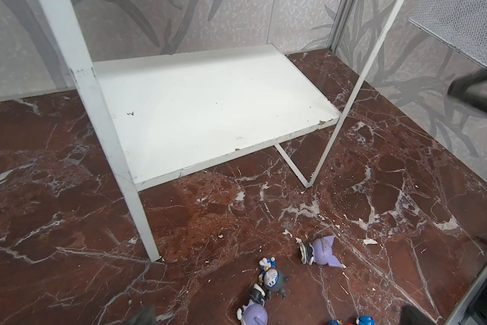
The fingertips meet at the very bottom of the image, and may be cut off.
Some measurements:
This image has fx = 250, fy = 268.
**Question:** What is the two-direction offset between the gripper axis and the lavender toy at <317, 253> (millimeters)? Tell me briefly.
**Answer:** Move 64 mm to the right and 176 mm down.

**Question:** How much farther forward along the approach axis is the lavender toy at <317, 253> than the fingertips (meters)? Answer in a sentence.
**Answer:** The remaining forward travel before the fingers are even with the lavender toy at <317, 253> is 0.230 m.

